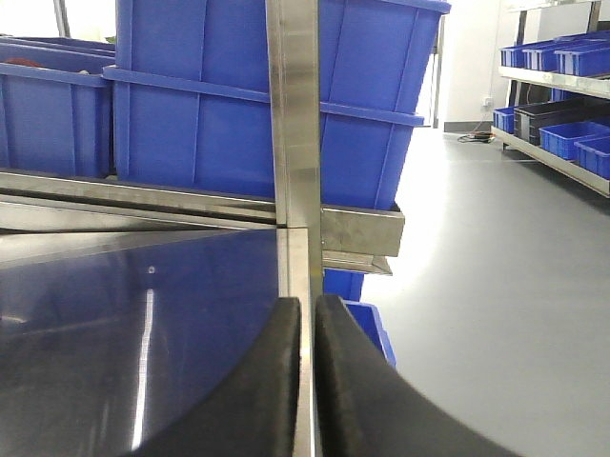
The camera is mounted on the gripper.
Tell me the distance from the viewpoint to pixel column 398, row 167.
Pixel column 398, row 167 sits about 73.4 centimeters away.

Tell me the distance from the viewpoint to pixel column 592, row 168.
Pixel column 592, row 168 sits about 285.8 centimeters away.

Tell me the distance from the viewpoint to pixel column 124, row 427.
Pixel column 124, row 427 sits about 31.2 centimeters away.

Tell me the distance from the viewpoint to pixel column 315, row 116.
Pixel column 315, row 116 sits about 61.0 centimeters away.

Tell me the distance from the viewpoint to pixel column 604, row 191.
Pixel column 604, row 191 sits about 274.7 centimeters away.

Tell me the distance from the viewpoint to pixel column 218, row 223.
Pixel column 218, row 223 sits about 68.9 centimeters away.

